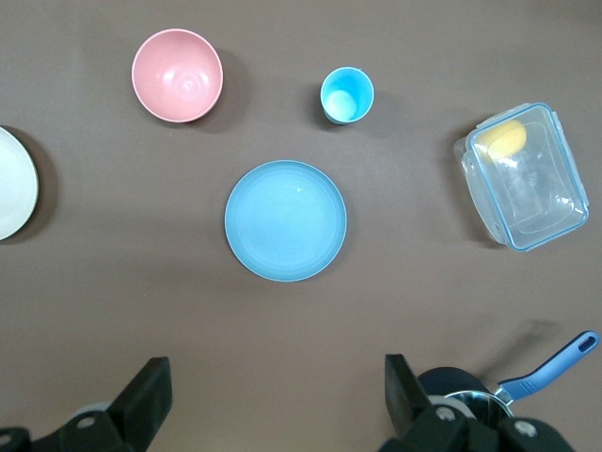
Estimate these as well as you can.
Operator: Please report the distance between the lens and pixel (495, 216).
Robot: From the viewpoint of this photo, pixel (495, 216) is 553 millimetres away.
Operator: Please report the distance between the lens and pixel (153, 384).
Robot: From the viewpoint of this photo, pixel (153, 384) is 132 millimetres away.
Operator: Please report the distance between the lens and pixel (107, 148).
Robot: From the viewpoint of this photo, pixel (107, 148) is 602 millimetres away.
